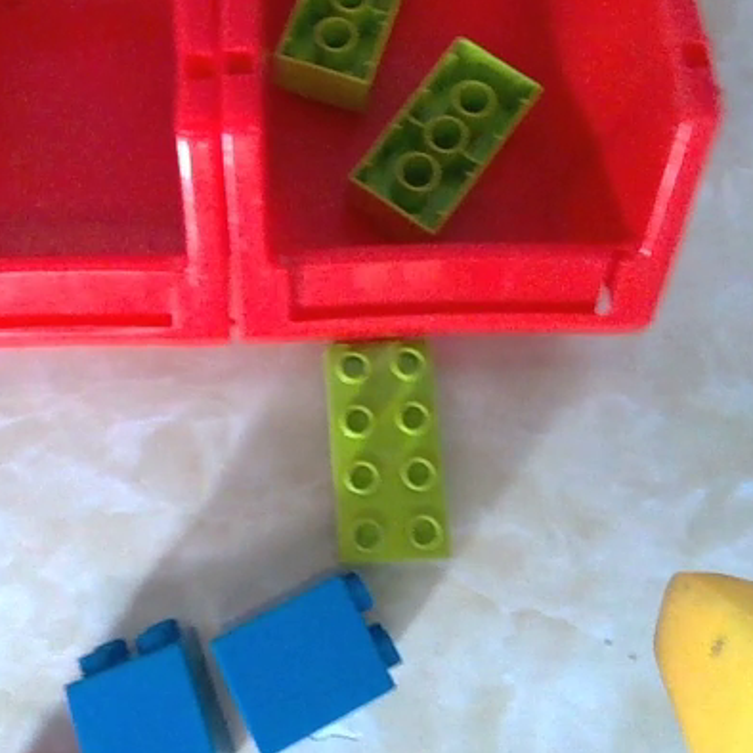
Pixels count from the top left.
Operator: How far back from the lens is the containers at [209, 274]? In mm, please. Just the number.
Robot: 202
Operator: How far does the containers at [209, 274] sit to either side of the jaws? In mm, please. Just the number. Positive means right.
Robot: -20
